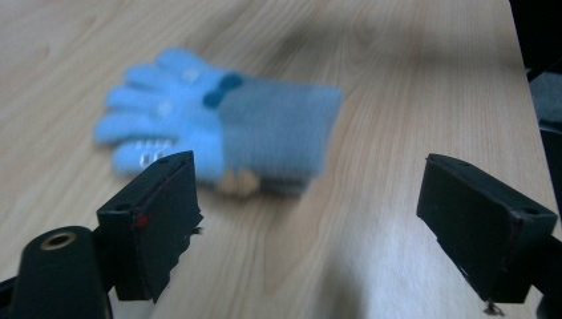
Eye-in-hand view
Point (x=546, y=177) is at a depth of 162 millimetres.
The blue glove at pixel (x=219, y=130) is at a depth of 139 millimetres.
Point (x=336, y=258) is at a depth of 129 millimetres.
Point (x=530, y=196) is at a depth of 154 millimetres.
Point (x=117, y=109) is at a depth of 161 millimetres.
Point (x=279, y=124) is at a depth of 131 millimetres.
